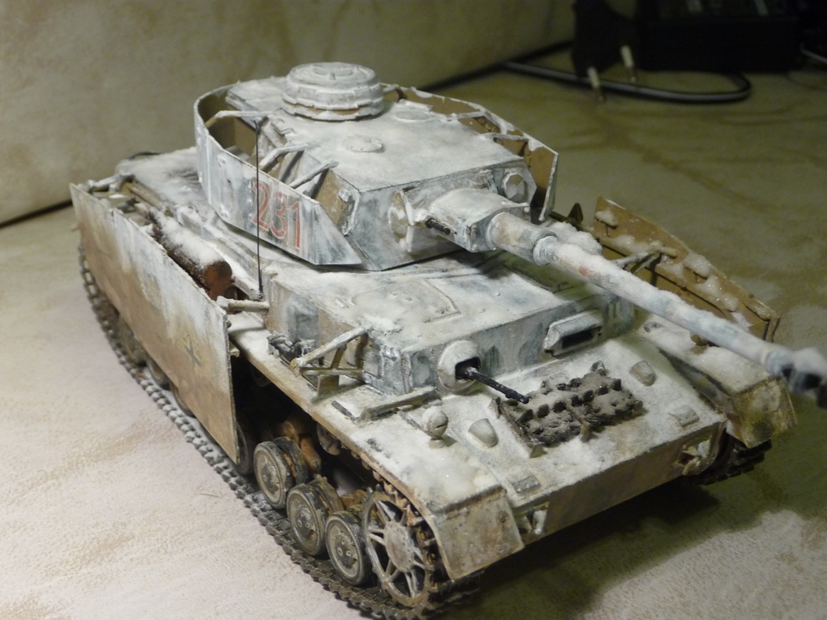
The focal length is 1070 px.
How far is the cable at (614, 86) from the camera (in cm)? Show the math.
Opposite edges: (511, 71), (752, 86)
Physical span ~ 11.6 cm
Span in pixels = sqrt((752 - 511)**2 + (86 - 71)**2) = 241 px
Depth = focal length * physical span / span in pixels = 1070 * 11.6 / 241 = 51.5 cm
